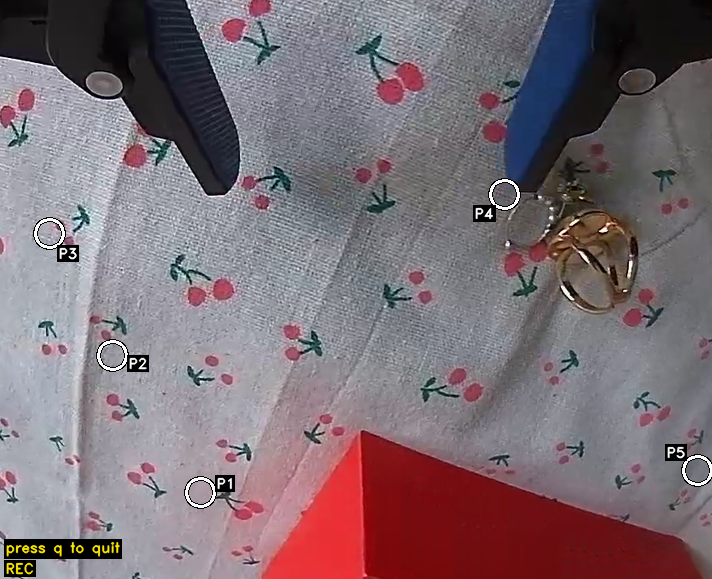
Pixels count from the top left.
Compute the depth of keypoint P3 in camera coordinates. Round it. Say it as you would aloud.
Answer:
five inches
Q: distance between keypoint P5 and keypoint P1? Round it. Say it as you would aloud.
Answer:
eight inches
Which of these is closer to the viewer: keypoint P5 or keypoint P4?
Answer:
keypoint P4
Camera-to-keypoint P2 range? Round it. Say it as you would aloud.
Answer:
six inches
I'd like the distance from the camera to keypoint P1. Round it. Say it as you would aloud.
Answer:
seven inches
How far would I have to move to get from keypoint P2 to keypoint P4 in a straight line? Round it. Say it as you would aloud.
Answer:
five inches
